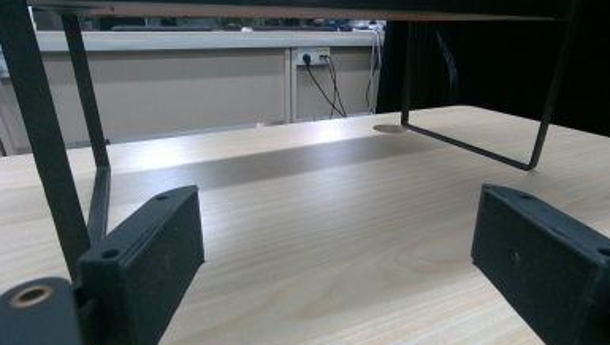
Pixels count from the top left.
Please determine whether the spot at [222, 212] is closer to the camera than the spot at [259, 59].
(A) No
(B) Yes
B
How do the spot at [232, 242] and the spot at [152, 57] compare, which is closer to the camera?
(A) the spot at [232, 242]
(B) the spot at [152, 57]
A
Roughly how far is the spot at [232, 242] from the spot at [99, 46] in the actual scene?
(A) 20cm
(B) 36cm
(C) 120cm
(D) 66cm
C
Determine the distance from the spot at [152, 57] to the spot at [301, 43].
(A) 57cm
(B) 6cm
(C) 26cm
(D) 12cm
A
